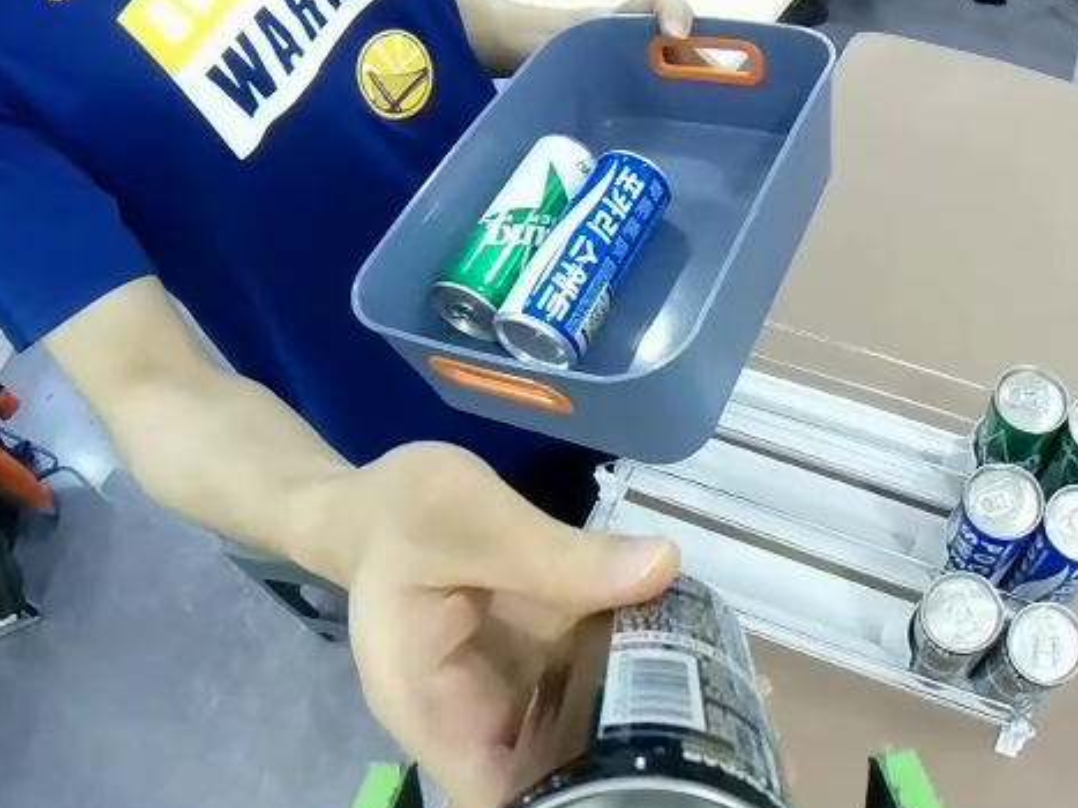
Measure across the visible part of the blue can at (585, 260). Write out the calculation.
Real size ≈ 4.4 cm
Endpoints: (549, 237), (617, 281)
Size in pixels = √((617 − 549)² + (281 − 237)²) = 81 px
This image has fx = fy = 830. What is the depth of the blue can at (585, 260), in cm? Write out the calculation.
Depth = focal length × real size / size in pixels = 830 × 4.4 / 81 = 45.1 cm
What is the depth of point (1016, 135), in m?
0.77
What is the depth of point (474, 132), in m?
0.45
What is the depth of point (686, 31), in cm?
45.8
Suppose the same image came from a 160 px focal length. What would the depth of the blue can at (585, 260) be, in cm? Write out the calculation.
Depth = focal length × real size / size in pixels = 160 × 4.4 / 81 = 8.7 cm
